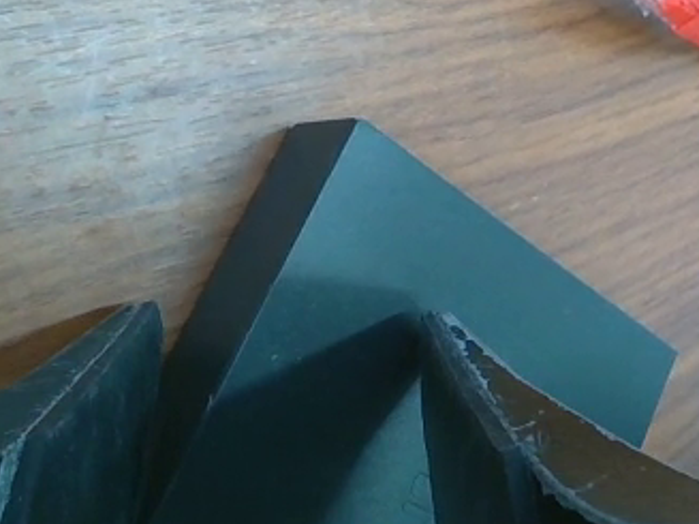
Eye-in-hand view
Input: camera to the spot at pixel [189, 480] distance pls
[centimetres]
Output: 13.3 centimetres
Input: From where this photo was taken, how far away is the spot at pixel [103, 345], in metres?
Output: 0.122 metres
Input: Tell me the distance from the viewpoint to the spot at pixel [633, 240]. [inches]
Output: 8.6 inches
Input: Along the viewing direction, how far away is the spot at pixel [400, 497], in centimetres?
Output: 15.3 centimetres
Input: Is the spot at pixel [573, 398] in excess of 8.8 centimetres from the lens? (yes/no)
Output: yes
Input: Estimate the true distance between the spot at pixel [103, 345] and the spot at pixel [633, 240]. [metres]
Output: 0.147 metres
